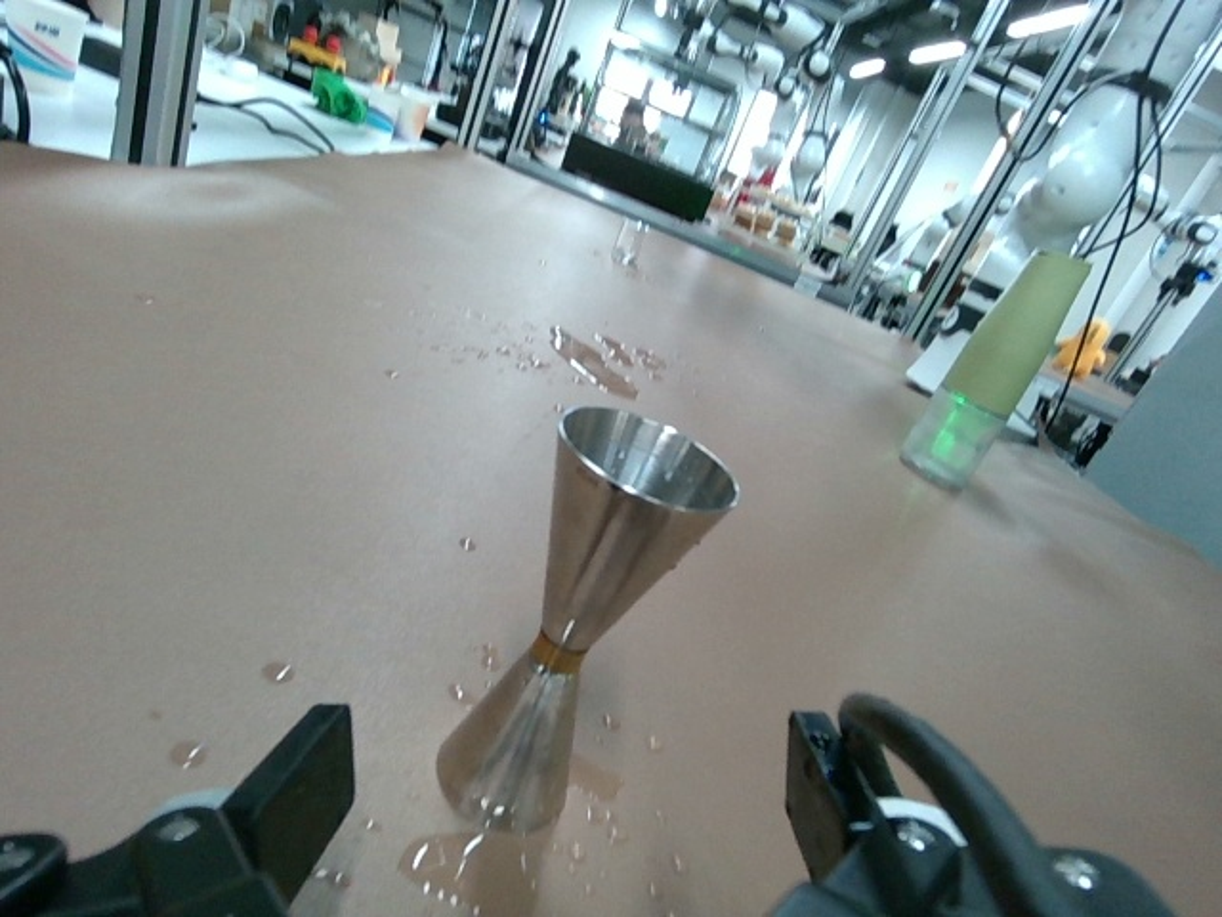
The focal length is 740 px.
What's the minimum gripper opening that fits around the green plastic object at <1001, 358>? 6.3 cm.
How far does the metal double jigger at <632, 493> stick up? 11.7 cm.
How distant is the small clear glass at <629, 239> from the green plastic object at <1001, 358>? 89.3 cm.
